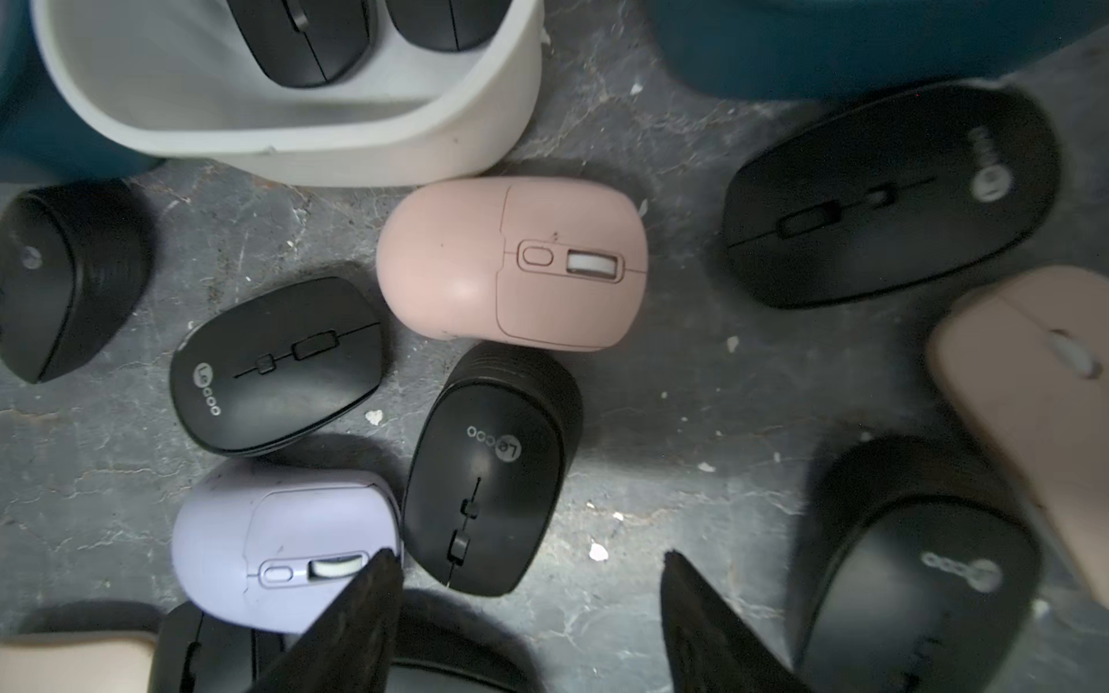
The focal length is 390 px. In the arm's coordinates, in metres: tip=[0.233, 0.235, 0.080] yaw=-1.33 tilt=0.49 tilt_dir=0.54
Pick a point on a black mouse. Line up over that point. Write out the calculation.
Black mouse: at (910, 186)
Where the gripper would land: (556, 498)
Error right in the image ≈ 0.109 m
Error up in the image ≈ 0.097 m
Image right, in the arm's axes = (cos(yaw), sin(yaw)) = (cos(-1.33), sin(-1.33)) = (0.238, -0.971)
Image up, in the arm's axes = (-sin(yaw), cos(yaw)) = (0.971, 0.238)
Move = error right × image right + error up × image up = 0.109 × (0.238, -0.971) + 0.097 × (0.971, 0.238) = (0.120, -0.083) m
Goal = tip + move = (0.233, 0.235) + (0.120, -0.083) = (0.353, 0.152) m
Distance to move = √(0.120² + (-0.083)²) = 0.146 m
Lined up already (within 0.02 m)? 0.146 ≥ 0.02, so no
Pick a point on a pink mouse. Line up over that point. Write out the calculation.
Pink mouse: at (514, 261)
Where the gripper would land: (556, 498)
Error right in the image ≈ -0.013 m
Error up in the image ≈ 0.077 m
Image right, in the arm's axes = (cos(yaw), sin(yaw)) = (cos(-1.33), sin(-1.33)) = (0.238, -0.971)
Image up, in the arm's axes = (-sin(yaw), cos(yaw)) = (0.971, 0.238)
Move = error right × image right + error up × image up = -0.013 × (0.238, -0.971) + 0.077 × (0.971, 0.238) = (0.072, 0.031) m
Goal = tip + move = (0.233, 0.235) + (0.072, 0.031) = (0.305, 0.266) m
Distance to move = √(0.072² + 0.031²) = 0.078 m
Lined up already (within 0.02 m)? 0.078 ≥ 0.02, so no
